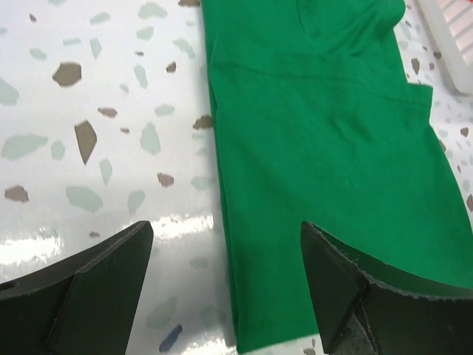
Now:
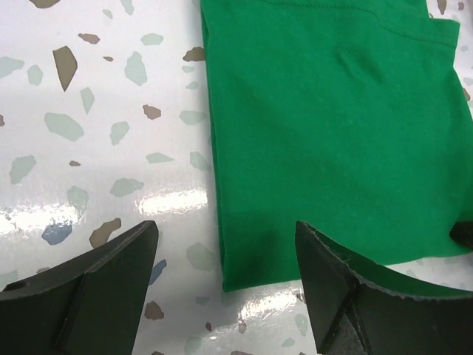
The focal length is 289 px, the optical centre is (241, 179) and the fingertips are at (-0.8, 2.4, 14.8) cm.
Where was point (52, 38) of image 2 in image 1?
[74, 114]
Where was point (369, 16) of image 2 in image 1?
[358, 86]
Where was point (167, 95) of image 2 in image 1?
[179, 162]
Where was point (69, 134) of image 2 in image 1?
[89, 206]
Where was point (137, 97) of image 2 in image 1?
[151, 166]
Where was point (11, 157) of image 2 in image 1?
[34, 231]
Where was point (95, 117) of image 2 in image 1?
[113, 188]
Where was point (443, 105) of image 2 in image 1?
[425, 158]
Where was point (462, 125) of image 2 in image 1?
[444, 175]
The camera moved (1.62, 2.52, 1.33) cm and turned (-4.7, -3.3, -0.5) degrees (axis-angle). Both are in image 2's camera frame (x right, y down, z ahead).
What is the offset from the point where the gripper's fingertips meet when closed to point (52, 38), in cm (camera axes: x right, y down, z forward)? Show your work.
Match in image 1: (74, 114)
Lens distortion: small
Corrected for the turn = (74, 114) rotated by (4.7, 3.3, 0.5) degrees = (93, 90)
Disparity in y = 90 - 38 = 52 px
Pixels from centre = 90 - 179 = -89 px
Depth = (focal length × move down - pixels from centre × move ahead) / disparity = (289 × 2.52 - (-89) × 1.33) / 52 = (728.28 - (-118.37)) / 52 = 846.65 / 52 = 16.3 cm
Right of the camera ≈ -10.8 cm
Down from the camera ≈ -8.1 cm
Offset = (right, down, depth) - fingertips = (-10.8, -8.1, 16.3) - (-0.8, 2.4, 14.8) = (-10.0, -10.5, 1.5) cm
Is that point where the fingertips would close? no
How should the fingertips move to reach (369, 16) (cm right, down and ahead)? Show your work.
Match in image 1: (358, 86)
Lens distortion: small
Corrected for the turn = (358, 86) rotated by (4.7, 3.3, 0.5) degrees = (383, 57)
Disparity in y = 57 - 16 = 41 px
Pixels from centre = 57 - 179 = -122 px
Depth = (focal length × move down - pixels from centre × move ahead) / disparity = (289 × 2.52 - (-122) × 1.33) / 41 = (728.28 - (-162.26)) / 41 = 890.54 / 41 = 21.7 cm
Right of the camera ≈ 9.8 cm
Down from the camera ≈ -12.4 cm
Offset = (right, down, depth) - fingertips = (9.8, -12.4, 21.7) - (-0.8, 2.4, 14.8) = (10.6, -14.8, 6.9) cm
Is that point where the fingertips would close? no
